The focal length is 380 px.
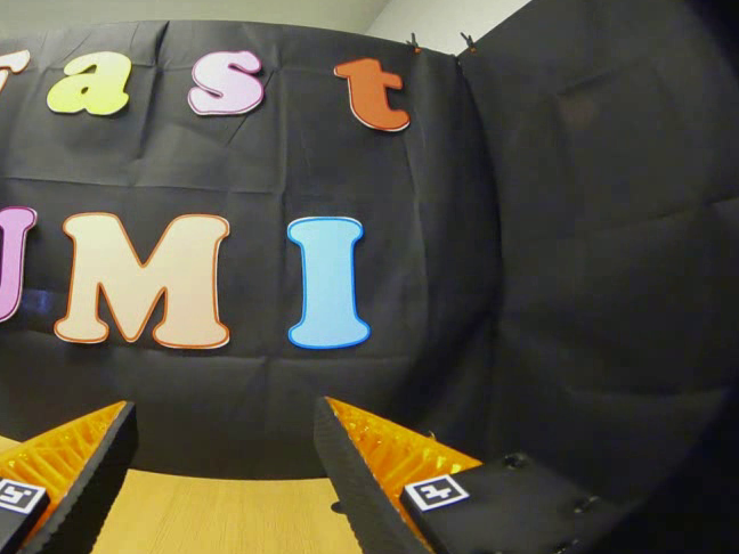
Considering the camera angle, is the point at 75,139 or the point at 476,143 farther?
the point at 476,143

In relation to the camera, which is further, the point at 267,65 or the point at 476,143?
the point at 476,143

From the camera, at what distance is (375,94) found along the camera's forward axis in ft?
2.870

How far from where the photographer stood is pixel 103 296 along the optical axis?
1.897 feet

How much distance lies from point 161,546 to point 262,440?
0.321 metres

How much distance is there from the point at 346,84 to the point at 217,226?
544mm

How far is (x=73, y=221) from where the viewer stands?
57.3 centimetres

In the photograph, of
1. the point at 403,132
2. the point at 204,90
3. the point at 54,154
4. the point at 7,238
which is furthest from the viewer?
the point at 403,132

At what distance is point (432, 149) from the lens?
0.875 meters

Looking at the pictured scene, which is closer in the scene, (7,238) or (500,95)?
(7,238)

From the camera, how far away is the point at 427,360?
78.0cm

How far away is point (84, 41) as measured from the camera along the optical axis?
627mm

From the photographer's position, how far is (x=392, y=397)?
74.7 centimetres

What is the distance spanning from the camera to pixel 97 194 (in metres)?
0.604

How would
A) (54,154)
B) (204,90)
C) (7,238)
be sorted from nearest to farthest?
(7,238) → (54,154) → (204,90)

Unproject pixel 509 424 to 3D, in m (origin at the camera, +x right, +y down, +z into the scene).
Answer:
(0.367, 0.375, 0.785)

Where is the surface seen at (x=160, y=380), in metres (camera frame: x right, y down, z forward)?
(-0.372, 0.226, 0.595)

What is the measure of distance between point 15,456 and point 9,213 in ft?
2.685

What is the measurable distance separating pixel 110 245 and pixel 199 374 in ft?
1.113

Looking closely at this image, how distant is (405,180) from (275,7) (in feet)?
6.656

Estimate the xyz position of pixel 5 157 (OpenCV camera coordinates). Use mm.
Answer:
(-801, -330, 515)

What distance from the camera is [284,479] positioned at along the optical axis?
67.3 centimetres

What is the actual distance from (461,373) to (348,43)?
1015 millimetres
